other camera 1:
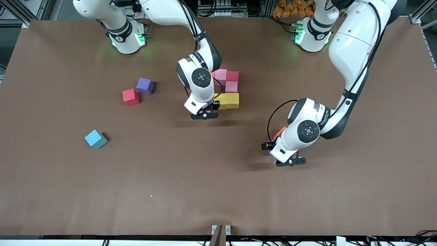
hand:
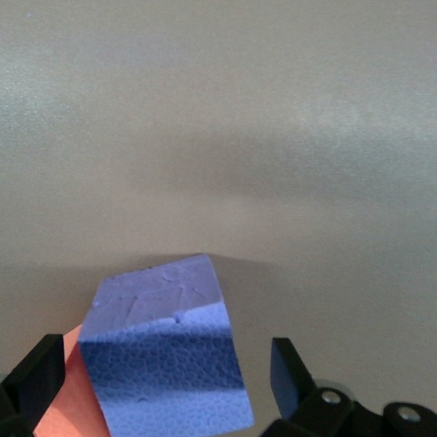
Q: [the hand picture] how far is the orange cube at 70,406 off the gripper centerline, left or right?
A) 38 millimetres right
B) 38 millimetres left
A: B
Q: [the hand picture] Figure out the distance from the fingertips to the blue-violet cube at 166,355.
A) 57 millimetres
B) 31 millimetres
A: B
